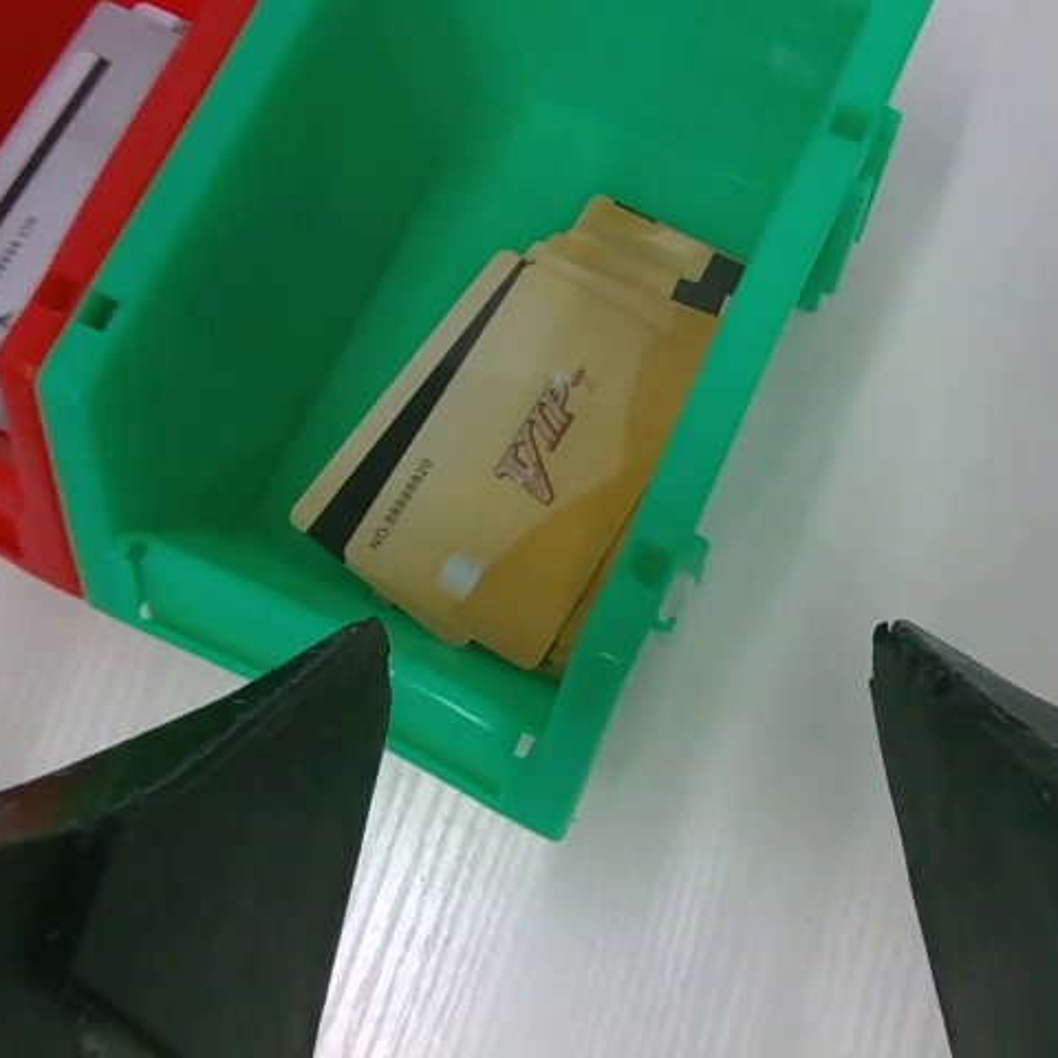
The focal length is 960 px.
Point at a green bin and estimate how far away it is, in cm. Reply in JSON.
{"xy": [411, 133], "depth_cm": 23.5}
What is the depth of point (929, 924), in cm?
12.0
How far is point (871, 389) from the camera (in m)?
0.242
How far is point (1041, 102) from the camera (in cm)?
25.5
